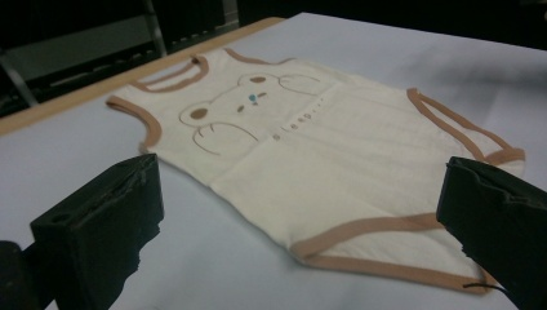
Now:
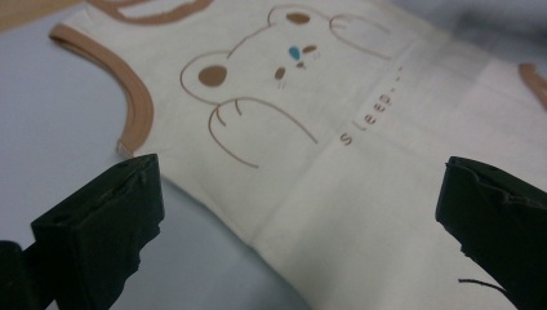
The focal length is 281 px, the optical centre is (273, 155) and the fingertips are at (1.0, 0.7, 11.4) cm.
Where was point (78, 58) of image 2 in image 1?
[120, 112]
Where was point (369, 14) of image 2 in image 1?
[306, 73]
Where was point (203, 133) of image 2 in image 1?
[189, 141]
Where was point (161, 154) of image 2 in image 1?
[163, 150]
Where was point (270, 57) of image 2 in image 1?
[236, 101]
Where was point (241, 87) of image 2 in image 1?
[215, 117]
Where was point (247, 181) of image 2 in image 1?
[212, 160]
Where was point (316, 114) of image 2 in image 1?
[259, 126]
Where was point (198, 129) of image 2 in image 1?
[186, 139]
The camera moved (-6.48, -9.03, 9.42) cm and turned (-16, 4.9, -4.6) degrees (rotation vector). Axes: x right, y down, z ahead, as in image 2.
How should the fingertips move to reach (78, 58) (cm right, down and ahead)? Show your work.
Same point in image 1: (120, 112)
Lens distortion: small
Without the rotation = (120, 112) rotated by (16, -4.9, 4.6) degrees = (78, 5)
Shift in y = 5 - 58 = -53 px
Pixels from centre = 5 - 155 = -150 px
Depth = (focal length · move down - pixels from centre · move ahead) / shift = (281 · (-9.03) - (-150) · 9.42) / (-53) = (-2537.43 - (-1413)) / (-53) = -1124.43 / (-53) = 21.2 cm
Right of the camera ≈ -14.9 cm
Down from the camera ≈ -7.4 cm
From the fingertips = (right, down, depth) - fingertips = (-14.9, -7.4, 21.2) - (1.0, 0.7, 11.4) = (-15.9, -8.1, 9.8) cm
Would closing now pinch that exact spot? no
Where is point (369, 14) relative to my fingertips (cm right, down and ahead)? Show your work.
Same point in image 1: (306, 73)
Lens distortion: small
Without the rotation = (306, 73) rotated by (16, -4.9, 4.6) degrees = (295, -19)
Shift in x = 295 - 369 = -74 px
Pixels from centre = 295 - 273 = 22 px
Depth = (focal length · move right - pixels from centre · move ahead) / shift = (281 · (-6.48) - 22 · 9.42) / (-74) = (-1820.88 - 207.24) / (-74) = -2028.12 / (-74) = 27.4 cm
Right of the camera = (x - centre x) · depth / focal length = (369 - 273) · 27.4 / 281 = 9.4 cm
Down from the camera = (y - centre y) · depth / focal length = (14 - 155) · 27.4 / 281 = -13.7 cm
From the fingertips = (right, down, depth) - fingertips = (9.4, -13.7, 27.4) - (1.0, 0.7, 11.4) = (8.4, -14.4, 16.0) cm
Would closing now pinch that exact spot? no
